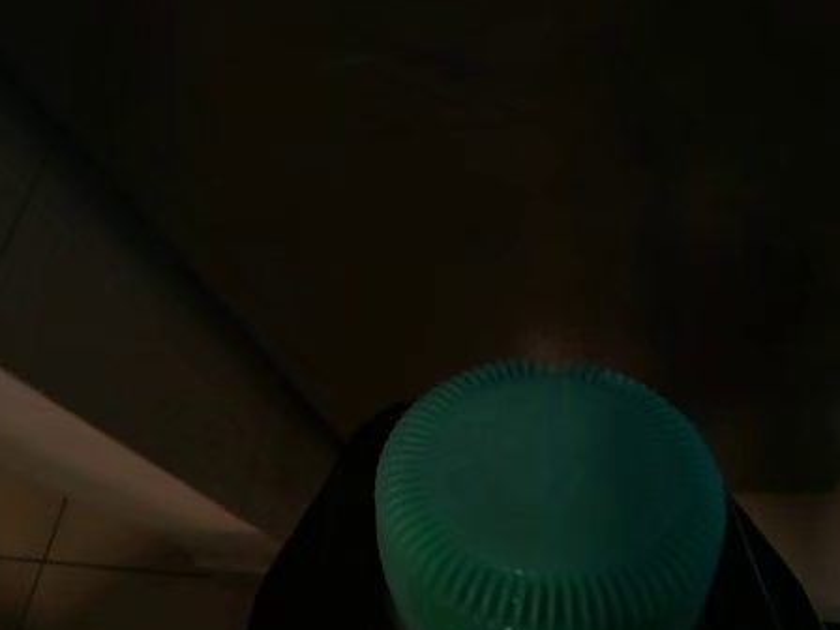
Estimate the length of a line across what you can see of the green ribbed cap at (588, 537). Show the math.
Physical span: about 3.1 cm
Endpoints: (379, 537), (720, 537)
Span in the image = 720 - 379 = 341 px
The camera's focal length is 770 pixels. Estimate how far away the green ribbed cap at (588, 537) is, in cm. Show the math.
Depth = focal length * physical span / span in the image = 770 * 3.1 / 341 = 7.0 cm
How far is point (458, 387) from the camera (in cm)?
7.8
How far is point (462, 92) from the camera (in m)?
0.334
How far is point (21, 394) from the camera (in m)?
0.458
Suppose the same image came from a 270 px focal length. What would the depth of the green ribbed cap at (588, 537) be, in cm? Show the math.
Depth = focal length * physical span / span in the image = 270 * 3.1 / 341 = 2.5 cm
